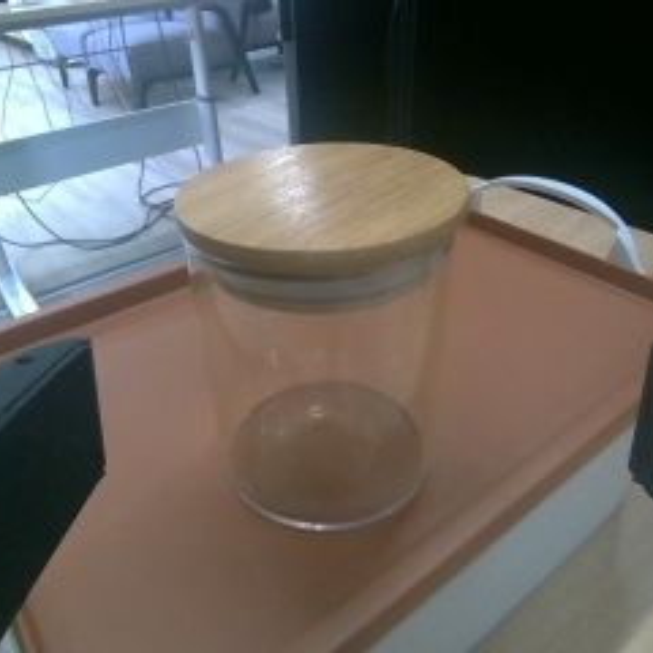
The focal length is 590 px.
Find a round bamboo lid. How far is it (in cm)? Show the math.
Location: (325, 210)
Edges: (178, 210), (466, 210)
Apparent size = 466 − 178 = 288 px
Actual size ≈ 6.1 cm
Distance = focal length × actual size / apparent size = 590 × 6.1 / 288 = 12.5 cm
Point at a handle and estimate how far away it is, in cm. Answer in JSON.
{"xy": [545, 186], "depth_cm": 27.1}
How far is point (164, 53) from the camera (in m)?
2.678
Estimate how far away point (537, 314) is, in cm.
23.4
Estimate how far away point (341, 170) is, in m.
0.143
